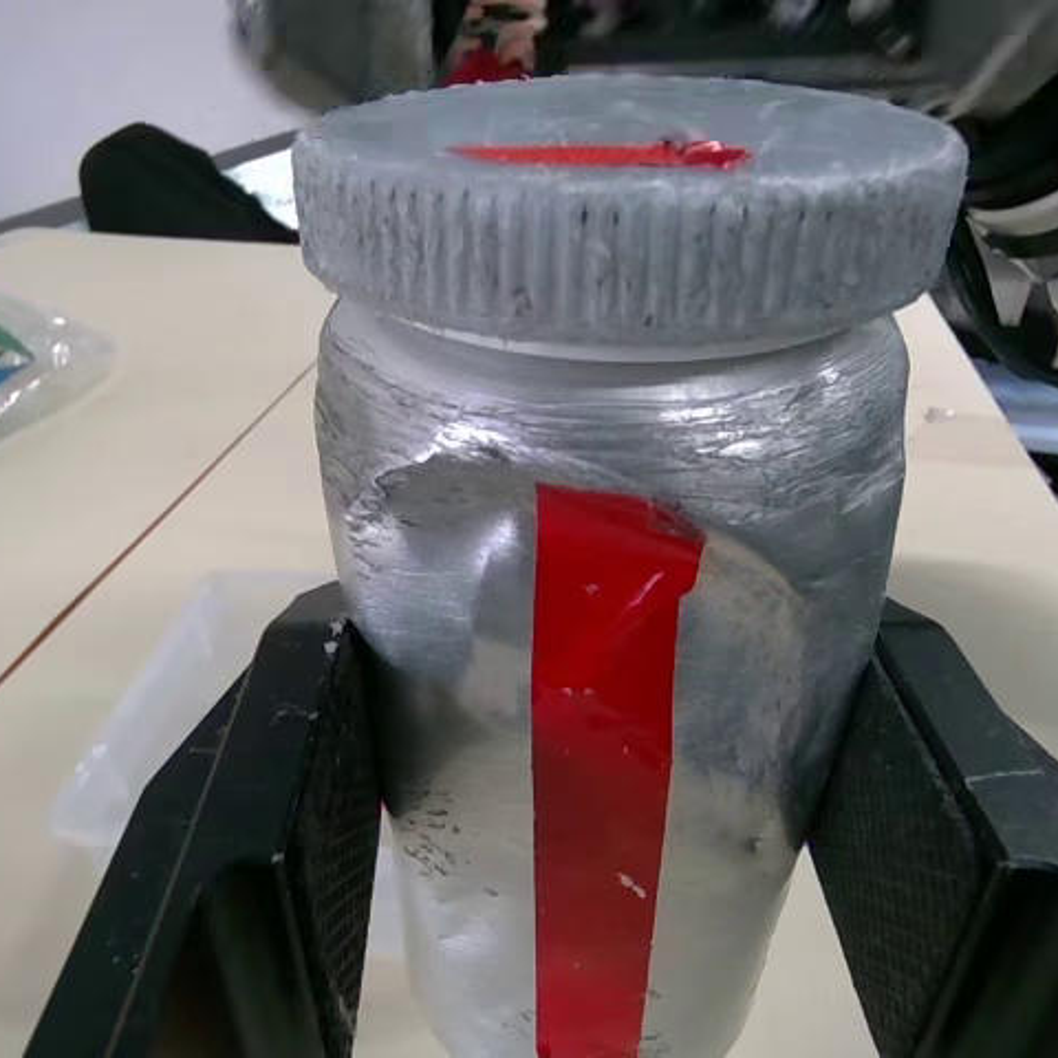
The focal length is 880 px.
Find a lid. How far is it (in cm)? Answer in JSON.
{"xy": [633, 199], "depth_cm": 5.2}
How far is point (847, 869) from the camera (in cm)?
7.7
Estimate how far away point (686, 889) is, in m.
0.08
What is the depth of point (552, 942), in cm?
8.2
